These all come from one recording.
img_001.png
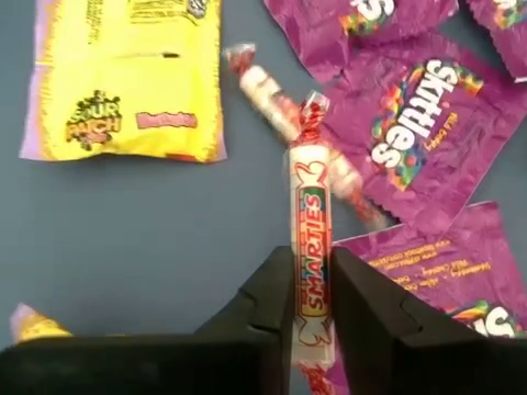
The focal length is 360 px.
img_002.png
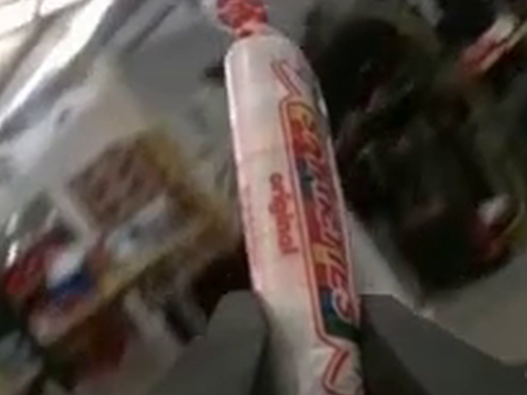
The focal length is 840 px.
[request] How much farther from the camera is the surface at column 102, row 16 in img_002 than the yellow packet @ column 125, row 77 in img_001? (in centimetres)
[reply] 417.0
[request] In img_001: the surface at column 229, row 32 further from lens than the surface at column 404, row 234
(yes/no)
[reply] yes
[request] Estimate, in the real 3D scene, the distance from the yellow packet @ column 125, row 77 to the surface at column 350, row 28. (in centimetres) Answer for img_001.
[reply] 9.4
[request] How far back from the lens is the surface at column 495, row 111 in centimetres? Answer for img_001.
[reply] 14.2
